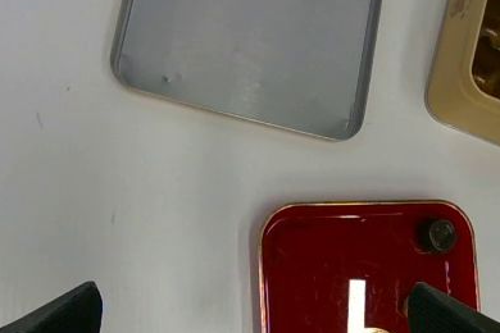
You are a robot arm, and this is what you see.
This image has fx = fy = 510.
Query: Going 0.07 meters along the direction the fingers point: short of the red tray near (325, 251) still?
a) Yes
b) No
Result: a)
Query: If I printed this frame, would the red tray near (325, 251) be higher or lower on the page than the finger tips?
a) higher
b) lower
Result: a)
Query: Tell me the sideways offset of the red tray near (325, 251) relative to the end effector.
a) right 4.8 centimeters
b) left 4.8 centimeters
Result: a)
